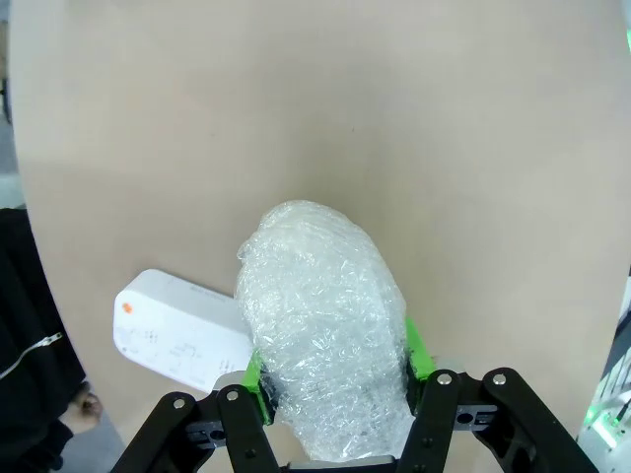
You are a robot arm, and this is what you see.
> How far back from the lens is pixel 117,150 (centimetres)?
25.7 centimetres
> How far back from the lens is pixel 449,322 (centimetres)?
28.3 centimetres
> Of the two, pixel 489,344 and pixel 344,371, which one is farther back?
Pixel 489,344
